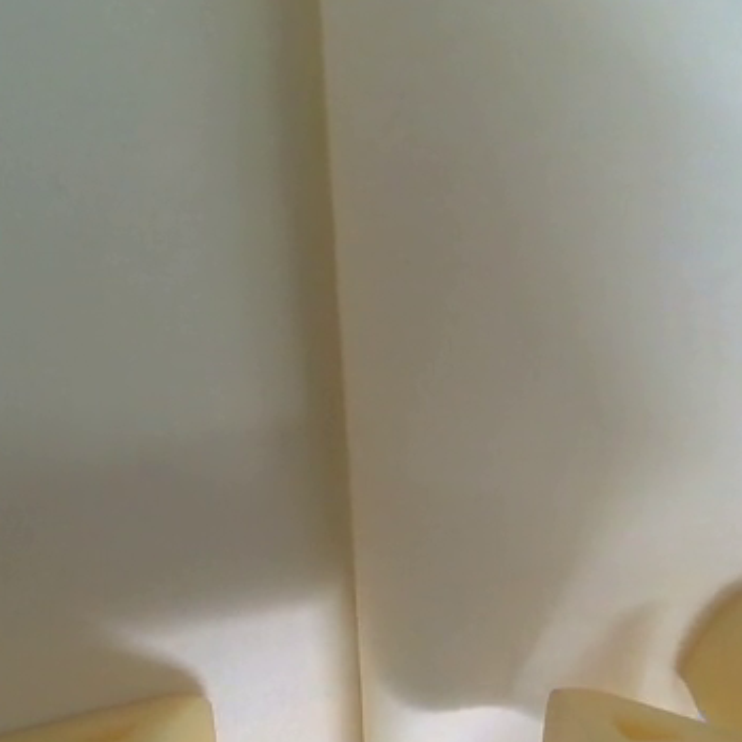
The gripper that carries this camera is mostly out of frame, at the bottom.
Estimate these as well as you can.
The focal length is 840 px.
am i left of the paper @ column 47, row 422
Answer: Nope
